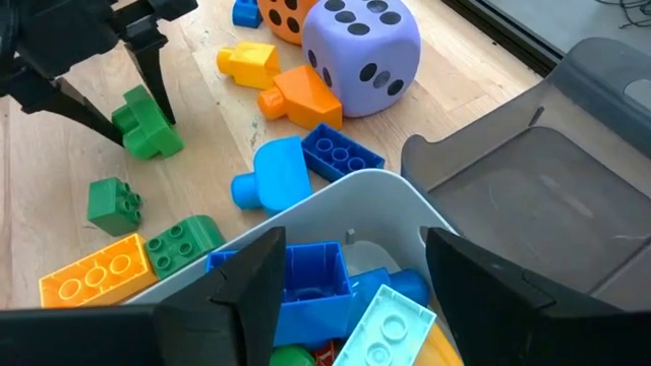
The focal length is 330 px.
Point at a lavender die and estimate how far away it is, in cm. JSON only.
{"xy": [362, 51], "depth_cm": 24.5}
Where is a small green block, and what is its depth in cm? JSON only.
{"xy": [112, 201], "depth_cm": 23.2}
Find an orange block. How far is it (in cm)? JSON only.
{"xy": [300, 100], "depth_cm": 27.7}
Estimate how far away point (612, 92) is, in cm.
23.9
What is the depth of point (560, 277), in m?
0.218
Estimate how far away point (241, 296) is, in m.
0.064
